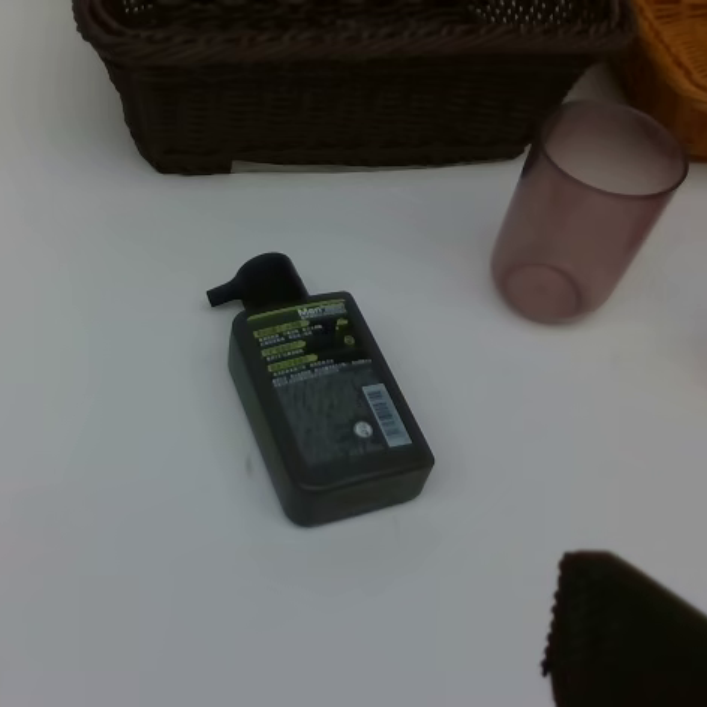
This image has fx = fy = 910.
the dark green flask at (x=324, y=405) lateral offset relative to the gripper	0.034 meters to the right.
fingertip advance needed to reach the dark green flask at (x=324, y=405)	0.254 meters.
